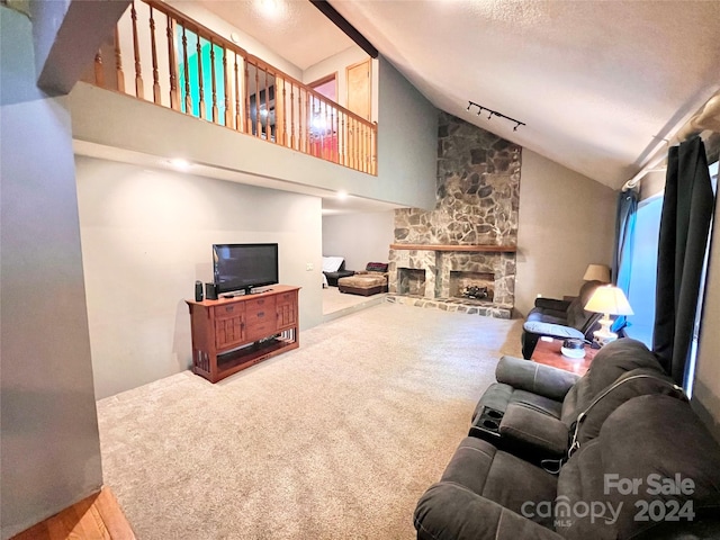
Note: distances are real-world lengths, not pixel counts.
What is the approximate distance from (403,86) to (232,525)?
628 centimetres

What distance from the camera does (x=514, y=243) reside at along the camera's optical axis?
5965mm

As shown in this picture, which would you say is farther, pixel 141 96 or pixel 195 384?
pixel 195 384

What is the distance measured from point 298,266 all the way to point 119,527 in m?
3.63

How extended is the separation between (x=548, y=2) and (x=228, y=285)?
341 centimetres

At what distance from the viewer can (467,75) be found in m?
3.17

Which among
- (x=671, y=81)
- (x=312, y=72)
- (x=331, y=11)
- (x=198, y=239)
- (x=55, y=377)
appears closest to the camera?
(x=55, y=377)

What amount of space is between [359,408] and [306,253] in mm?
2756

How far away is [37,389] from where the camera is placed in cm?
117

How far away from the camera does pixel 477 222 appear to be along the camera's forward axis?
633 centimetres

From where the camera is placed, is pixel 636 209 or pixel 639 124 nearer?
pixel 639 124

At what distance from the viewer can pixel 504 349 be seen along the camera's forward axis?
4141 mm

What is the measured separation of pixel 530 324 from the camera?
3.63 metres

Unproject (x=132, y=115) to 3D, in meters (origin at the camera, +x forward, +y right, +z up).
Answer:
(2.20, -1.66, 1.12)

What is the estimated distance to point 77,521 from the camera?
48.9 inches

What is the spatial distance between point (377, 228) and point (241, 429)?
6.25 meters

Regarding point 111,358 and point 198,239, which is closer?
point 111,358

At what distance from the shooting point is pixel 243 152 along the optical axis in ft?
9.54

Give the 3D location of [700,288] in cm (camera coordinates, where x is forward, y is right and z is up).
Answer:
(150, 169, -9)

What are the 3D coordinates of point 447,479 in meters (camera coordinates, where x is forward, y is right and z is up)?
(1.30, 0.38, -0.90)

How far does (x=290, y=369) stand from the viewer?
3.43 meters

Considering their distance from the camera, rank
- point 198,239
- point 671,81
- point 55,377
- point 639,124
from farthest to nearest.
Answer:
point 198,239, point 639,124, point 671,81, point 55,377

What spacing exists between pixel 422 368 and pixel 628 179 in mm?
3470
